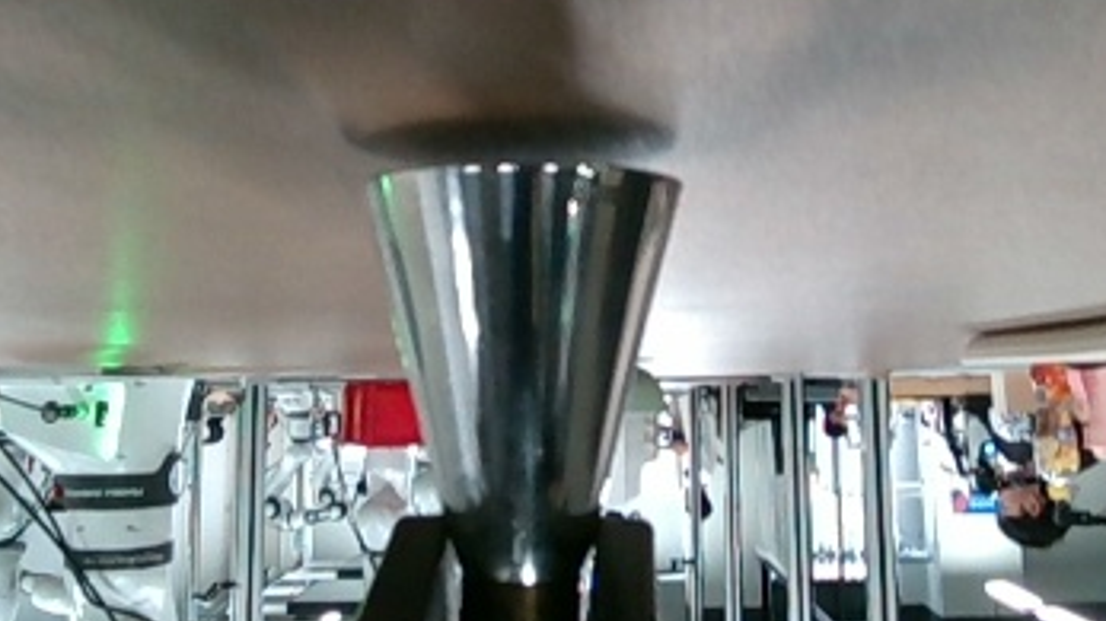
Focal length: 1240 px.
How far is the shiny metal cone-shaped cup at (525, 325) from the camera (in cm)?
13.9
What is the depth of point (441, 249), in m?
0.139
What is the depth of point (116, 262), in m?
0.293
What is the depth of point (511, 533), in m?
0.139
